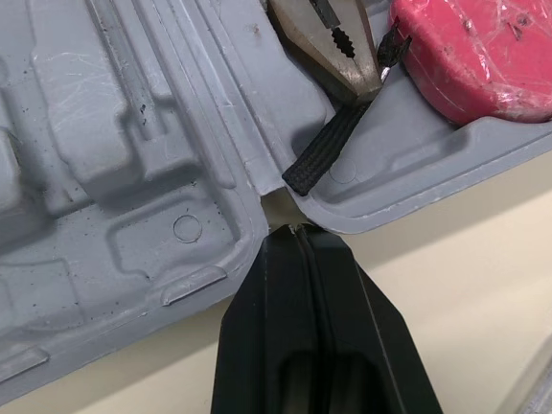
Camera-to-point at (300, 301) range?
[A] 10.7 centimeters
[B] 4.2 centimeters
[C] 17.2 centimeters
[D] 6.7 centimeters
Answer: [D] 6.7 centimeters
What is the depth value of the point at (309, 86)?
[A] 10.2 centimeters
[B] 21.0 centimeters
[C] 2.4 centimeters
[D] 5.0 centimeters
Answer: [A] 10.2 centimeters
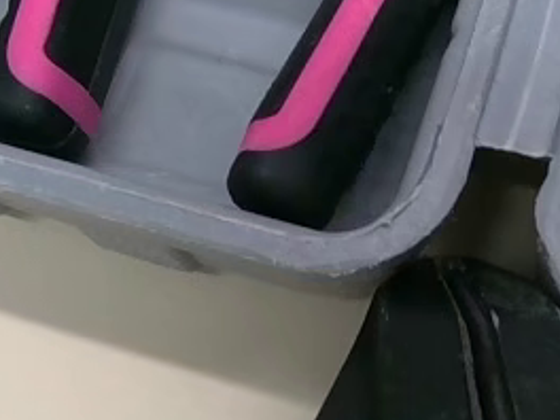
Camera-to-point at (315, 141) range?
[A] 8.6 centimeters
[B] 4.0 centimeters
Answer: [A] 8.6 centimeters
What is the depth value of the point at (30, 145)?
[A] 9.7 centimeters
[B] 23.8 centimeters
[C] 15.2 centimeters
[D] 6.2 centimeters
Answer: [A] 9.7 centimeters
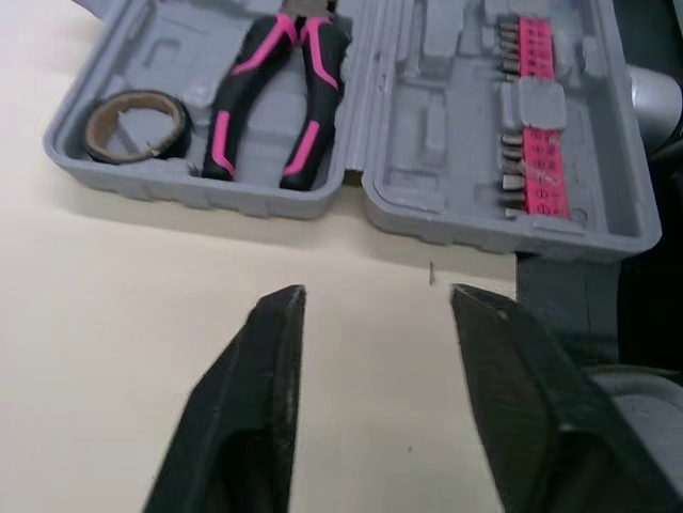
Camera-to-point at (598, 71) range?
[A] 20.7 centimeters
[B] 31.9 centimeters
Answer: [A] 20.7 centimeters
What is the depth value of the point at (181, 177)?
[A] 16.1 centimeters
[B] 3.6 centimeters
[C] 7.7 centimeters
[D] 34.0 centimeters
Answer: [A] 16.1 centimeters
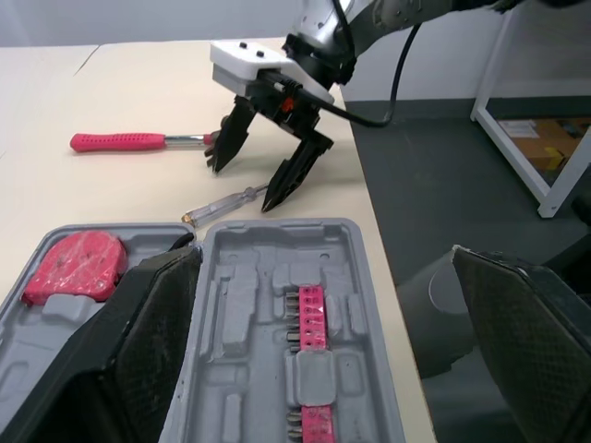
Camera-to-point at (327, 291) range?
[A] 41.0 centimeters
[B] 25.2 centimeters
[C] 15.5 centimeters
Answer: [B] 25.2 centimeters
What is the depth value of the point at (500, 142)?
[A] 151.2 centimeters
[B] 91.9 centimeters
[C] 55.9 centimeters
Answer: [A] 151.2 centimeters
